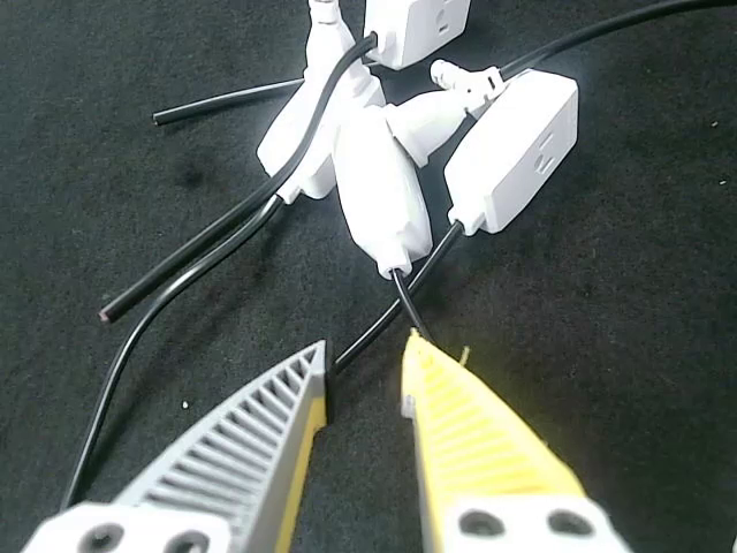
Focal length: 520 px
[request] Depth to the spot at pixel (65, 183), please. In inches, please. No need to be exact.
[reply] Roughly 9 inches.
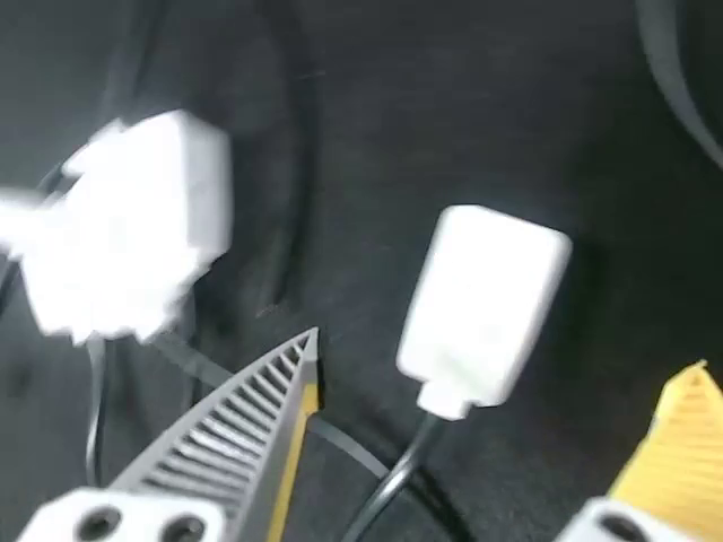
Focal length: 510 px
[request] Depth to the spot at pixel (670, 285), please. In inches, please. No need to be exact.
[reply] Roughly 6 inches.
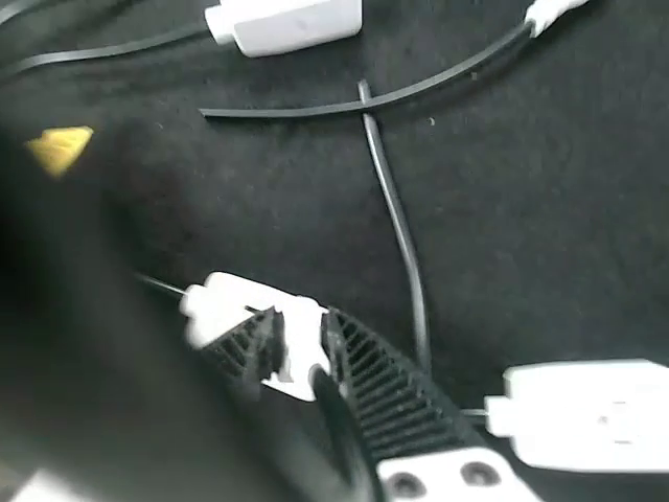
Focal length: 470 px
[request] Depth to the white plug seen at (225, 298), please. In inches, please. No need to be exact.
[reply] Roughly 7 inches.
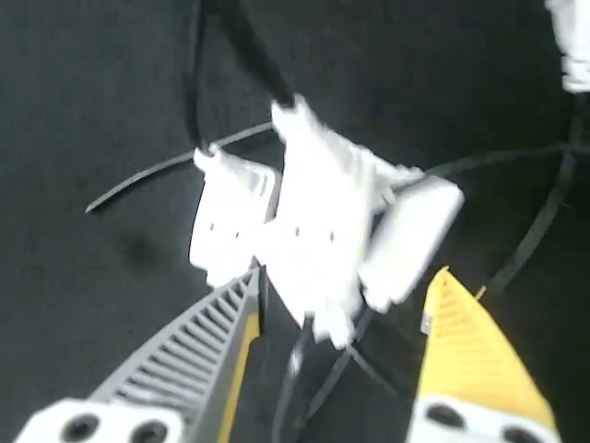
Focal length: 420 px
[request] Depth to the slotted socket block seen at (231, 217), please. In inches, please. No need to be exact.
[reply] Roughly 7 inches.
